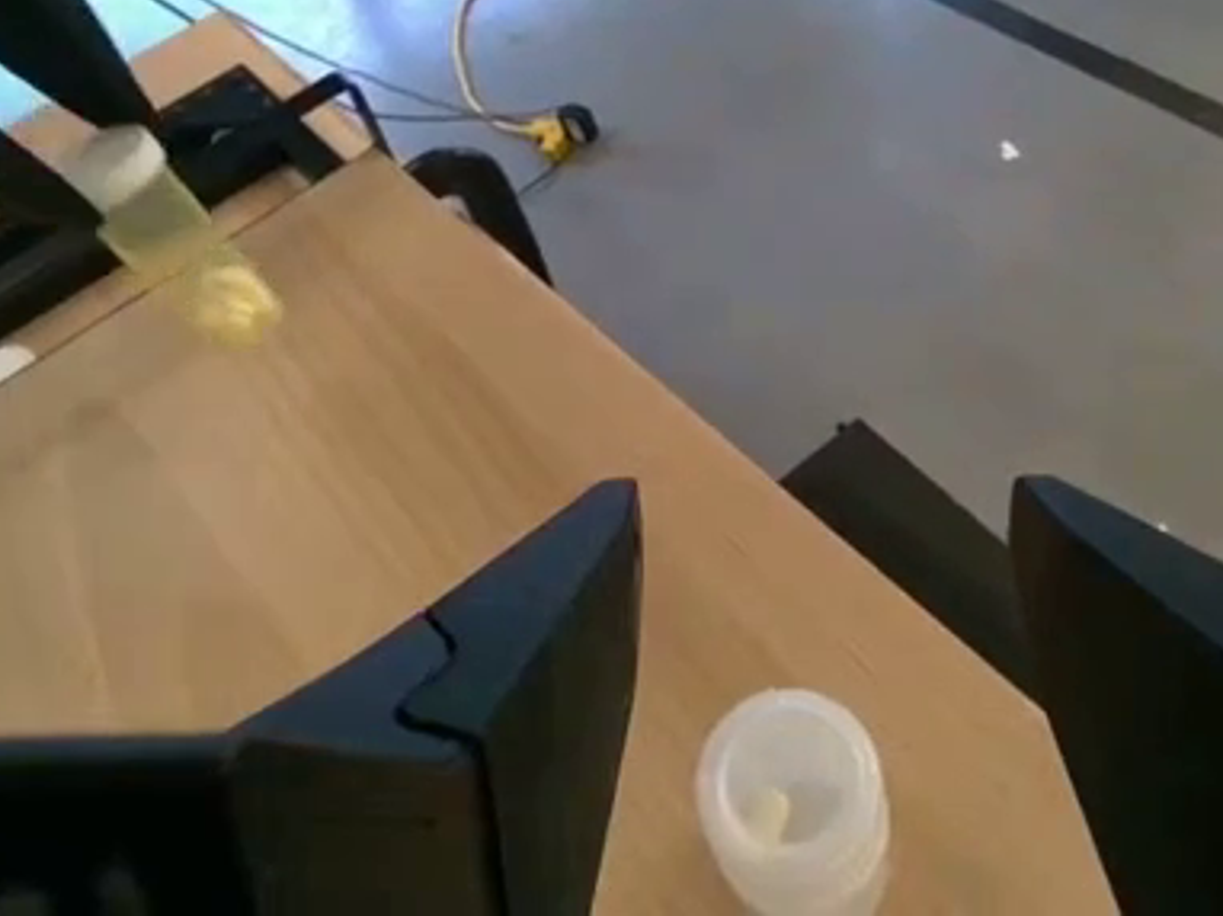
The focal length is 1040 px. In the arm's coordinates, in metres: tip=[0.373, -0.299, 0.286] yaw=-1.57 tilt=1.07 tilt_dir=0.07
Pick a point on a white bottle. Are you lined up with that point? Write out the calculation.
White bottle: at (789, 795)
Going straight down, the gripper lands at: (867, 778)
Error right in the picture ≈ -0.013 m
Error up in the picture ≈ -0.003 m
Picture right, in the arm's axes = (cos(yaw), sin(yaw)) = (cos(-1.57), sin(-1.57)) = (0.001, -1.000)
Picture up, in the arm's axes = (-sin(yaw), cos(yaw)) = (1.000, 0.001)
Move = error right × picture right + error up × picture up = -0.013 × (0.001, -1.000) + (-0.003) × (1.000, 0.001) = (-0.003, 0.013) m
Target = tip + move = (0.373, -0.299) + (-0.003, 0.013) = (0.370, -0.286) m
Distance to move = √((-0.003)² + 0.013²) = 0.013 m
Lined up (within 0.02 m)? 0.013 < 0.02, so yes
